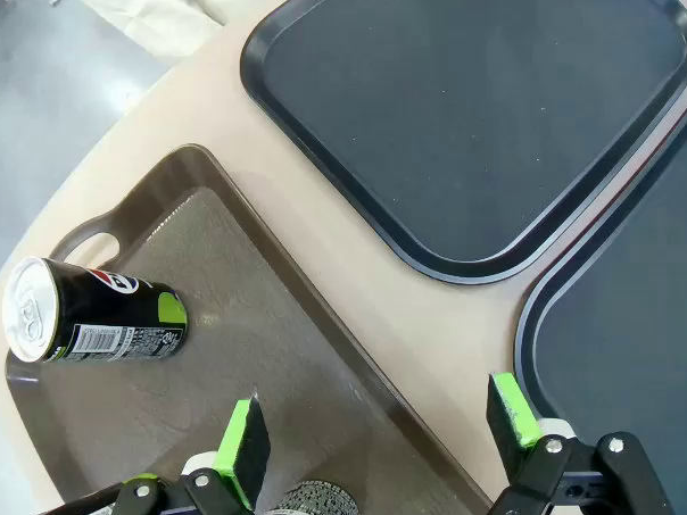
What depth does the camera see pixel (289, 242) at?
0.263 m

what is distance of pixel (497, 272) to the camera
0.231 m

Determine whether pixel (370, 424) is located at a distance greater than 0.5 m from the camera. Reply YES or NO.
NO

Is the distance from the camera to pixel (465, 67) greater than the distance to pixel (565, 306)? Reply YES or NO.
YES

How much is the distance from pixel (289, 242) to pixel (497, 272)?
0.130 m

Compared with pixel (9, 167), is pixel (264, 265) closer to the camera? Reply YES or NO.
YES

